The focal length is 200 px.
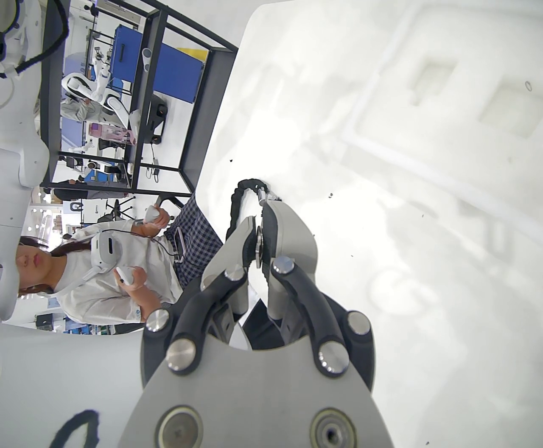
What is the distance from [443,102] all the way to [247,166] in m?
0.40

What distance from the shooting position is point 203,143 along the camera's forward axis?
1.16 meters

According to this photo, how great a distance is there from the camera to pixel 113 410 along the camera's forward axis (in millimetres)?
268

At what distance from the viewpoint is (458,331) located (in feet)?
0.71

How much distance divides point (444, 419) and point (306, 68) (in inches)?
23.21

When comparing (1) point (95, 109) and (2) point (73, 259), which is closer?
(2) point (73, 259)

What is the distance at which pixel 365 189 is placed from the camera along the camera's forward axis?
0.30 meters

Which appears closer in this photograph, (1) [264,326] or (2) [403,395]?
(2) [403,395]

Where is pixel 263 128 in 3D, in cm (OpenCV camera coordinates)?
(0.0, -21.0, 47.5)

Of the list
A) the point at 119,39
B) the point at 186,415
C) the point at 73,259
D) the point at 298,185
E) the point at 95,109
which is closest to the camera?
the point at 186,415

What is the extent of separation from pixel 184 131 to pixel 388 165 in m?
2.65

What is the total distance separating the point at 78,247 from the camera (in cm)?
76.8

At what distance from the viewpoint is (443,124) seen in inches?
8.16

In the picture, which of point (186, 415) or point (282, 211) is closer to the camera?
point (186, 415)

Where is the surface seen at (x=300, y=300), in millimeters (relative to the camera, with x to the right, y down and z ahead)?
(13, 30, 73)

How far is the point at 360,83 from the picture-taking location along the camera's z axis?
0.30 meters

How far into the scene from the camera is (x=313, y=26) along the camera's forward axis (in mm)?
365

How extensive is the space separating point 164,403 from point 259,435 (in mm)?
25

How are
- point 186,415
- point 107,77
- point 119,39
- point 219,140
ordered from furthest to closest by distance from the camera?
point 107,77 → point 119,39 → point 219,140 → point 186,415

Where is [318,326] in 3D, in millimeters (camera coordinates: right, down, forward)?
(17, 35, 63)

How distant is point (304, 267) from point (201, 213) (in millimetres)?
694

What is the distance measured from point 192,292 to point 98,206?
5.08 m

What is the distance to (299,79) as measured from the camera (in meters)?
0.40
